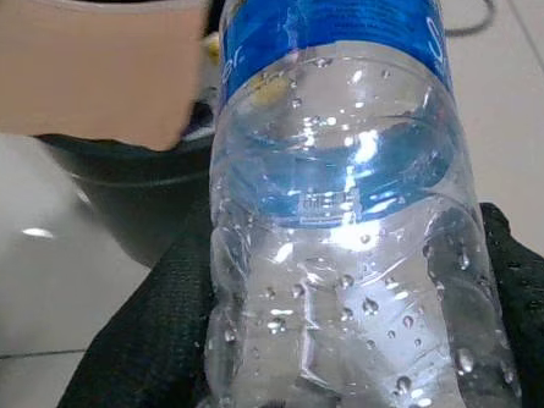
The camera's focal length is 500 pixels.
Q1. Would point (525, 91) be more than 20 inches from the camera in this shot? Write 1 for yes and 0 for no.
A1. 1

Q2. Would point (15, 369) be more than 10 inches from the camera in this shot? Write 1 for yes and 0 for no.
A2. 1

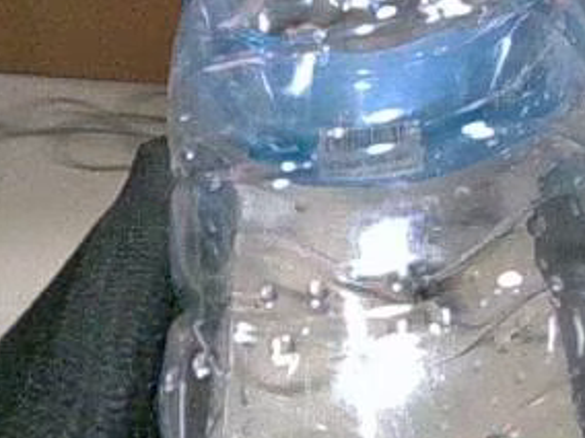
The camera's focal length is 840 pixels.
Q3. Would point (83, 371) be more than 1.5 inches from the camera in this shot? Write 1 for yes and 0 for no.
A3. 1

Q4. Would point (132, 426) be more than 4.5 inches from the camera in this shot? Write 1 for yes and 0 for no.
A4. 0

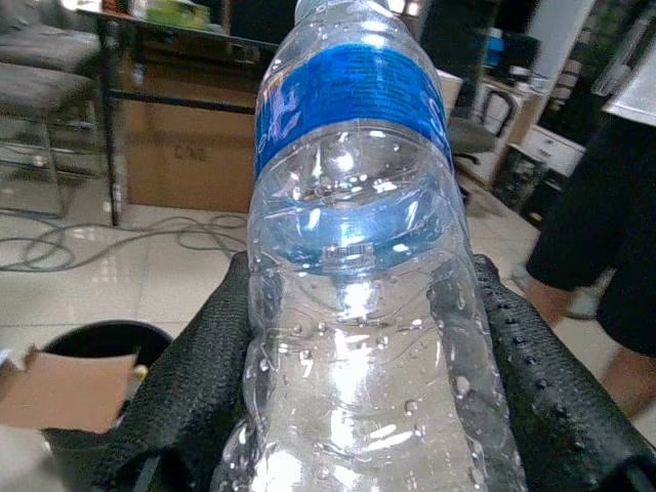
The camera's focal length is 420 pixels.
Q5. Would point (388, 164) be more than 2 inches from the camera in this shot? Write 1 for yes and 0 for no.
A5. 1

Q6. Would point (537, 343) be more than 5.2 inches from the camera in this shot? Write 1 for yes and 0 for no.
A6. 0

